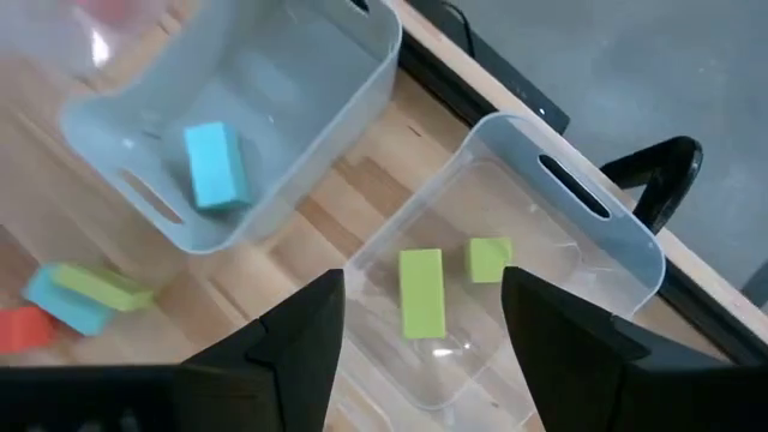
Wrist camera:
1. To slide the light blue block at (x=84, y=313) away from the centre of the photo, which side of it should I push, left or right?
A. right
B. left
A. right
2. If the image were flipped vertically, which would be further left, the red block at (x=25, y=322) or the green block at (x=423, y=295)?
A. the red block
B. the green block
A. the red block
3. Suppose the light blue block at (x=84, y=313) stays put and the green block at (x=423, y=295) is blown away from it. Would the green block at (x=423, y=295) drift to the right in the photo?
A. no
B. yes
B. yes
